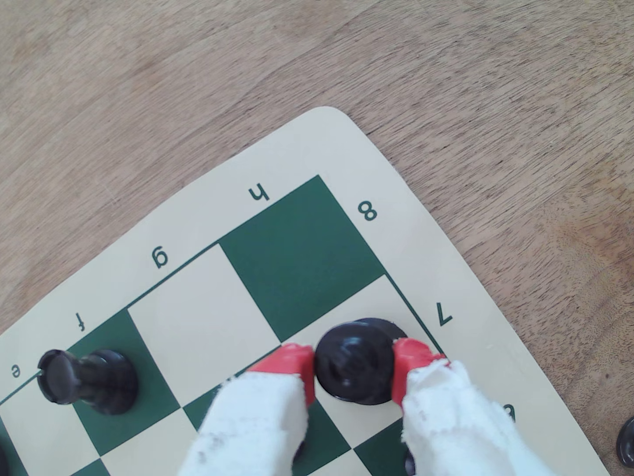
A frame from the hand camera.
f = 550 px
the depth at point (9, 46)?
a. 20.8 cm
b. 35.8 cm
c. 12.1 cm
a.
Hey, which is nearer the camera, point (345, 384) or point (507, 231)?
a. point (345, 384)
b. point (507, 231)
a.
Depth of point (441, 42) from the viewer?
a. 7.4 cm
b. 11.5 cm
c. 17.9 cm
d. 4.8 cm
c.
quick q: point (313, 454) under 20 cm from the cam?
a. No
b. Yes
b.
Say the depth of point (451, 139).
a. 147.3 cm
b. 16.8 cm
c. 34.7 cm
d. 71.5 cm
b.
